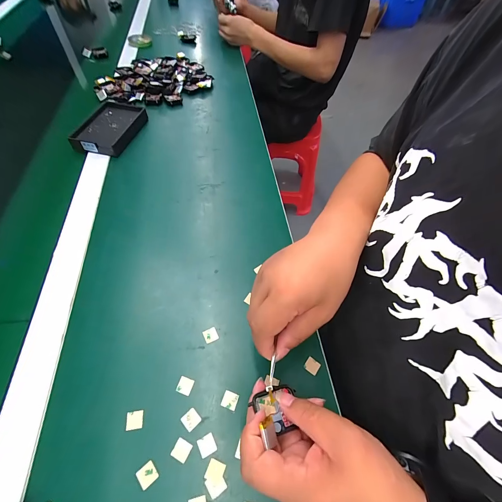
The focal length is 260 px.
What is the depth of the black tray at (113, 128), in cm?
50.4
